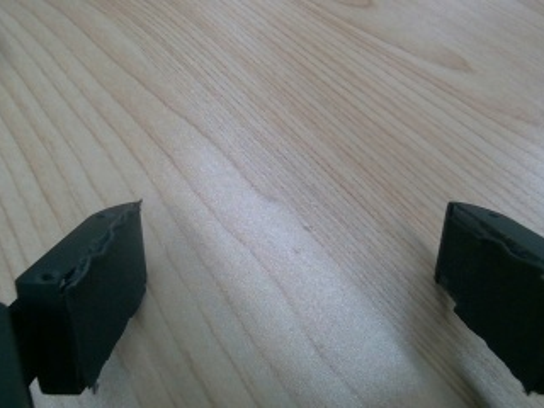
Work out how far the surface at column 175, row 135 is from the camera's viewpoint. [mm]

Looks like 123 millimetres.

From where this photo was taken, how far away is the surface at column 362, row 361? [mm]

The surface at column 362, row 361 sits about 92 millimetres away.

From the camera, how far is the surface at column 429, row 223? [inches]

The surface at column 429, row 223 sits about 4.3 inches away.

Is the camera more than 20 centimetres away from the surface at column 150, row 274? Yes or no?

No.

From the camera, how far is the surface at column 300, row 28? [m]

The camera is 0.151 metres from the surface at column 300, row 28.

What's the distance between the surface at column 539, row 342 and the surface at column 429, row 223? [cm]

About 4.9 centimetres, straight-line.

